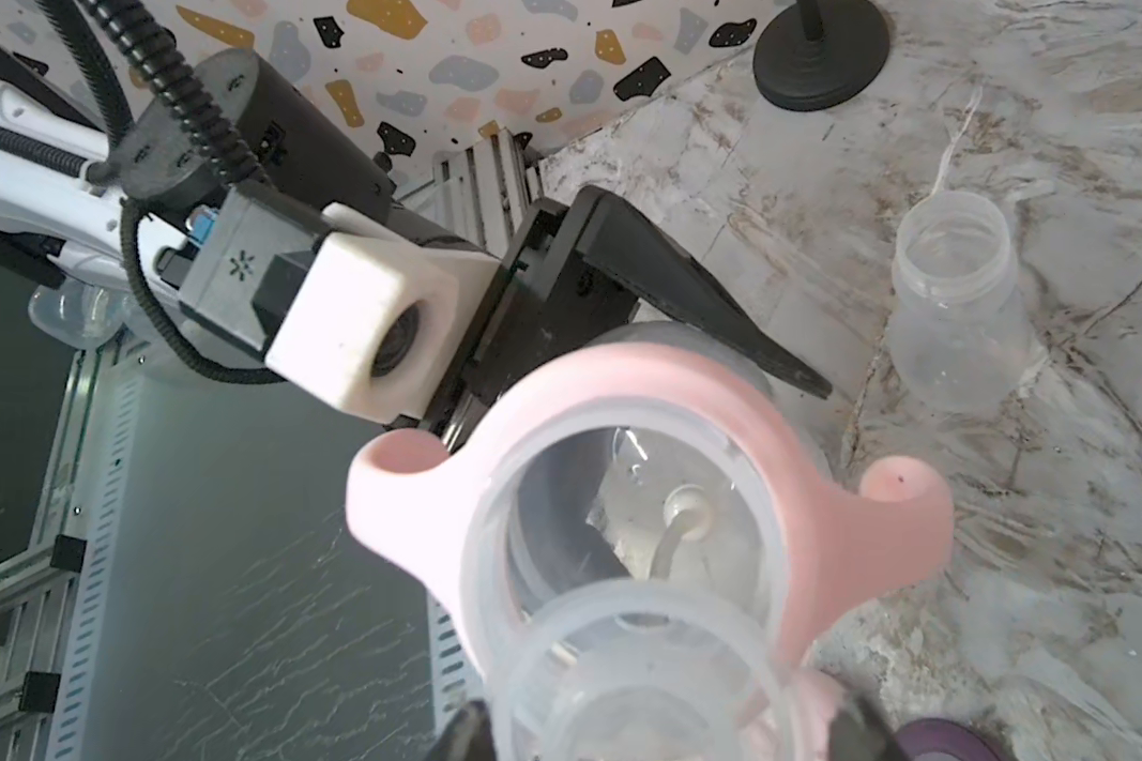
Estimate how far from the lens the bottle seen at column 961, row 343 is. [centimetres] 38.3cm.
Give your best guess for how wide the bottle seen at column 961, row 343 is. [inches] 2.7in.
